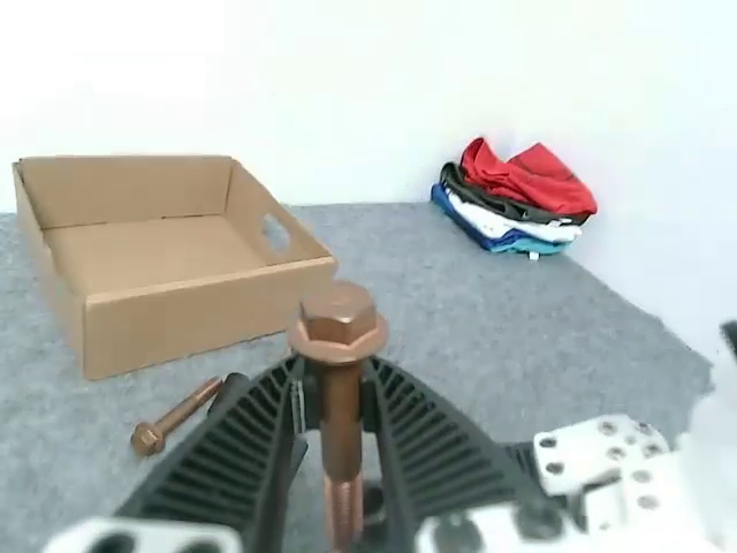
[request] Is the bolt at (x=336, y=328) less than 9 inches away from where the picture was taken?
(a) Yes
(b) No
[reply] a
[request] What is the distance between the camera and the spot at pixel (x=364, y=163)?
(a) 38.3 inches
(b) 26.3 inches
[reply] b
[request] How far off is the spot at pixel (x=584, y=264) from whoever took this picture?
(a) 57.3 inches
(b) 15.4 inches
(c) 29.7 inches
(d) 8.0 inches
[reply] c
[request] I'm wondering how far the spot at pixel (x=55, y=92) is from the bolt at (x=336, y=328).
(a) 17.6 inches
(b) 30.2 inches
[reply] a
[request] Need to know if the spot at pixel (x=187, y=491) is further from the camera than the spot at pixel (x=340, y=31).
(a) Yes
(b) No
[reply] b
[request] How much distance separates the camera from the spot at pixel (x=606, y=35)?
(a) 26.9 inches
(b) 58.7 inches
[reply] a
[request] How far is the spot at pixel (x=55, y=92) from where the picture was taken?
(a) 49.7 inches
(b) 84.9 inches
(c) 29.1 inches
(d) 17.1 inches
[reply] d
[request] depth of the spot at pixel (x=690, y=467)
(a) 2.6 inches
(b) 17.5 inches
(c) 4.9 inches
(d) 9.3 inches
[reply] c
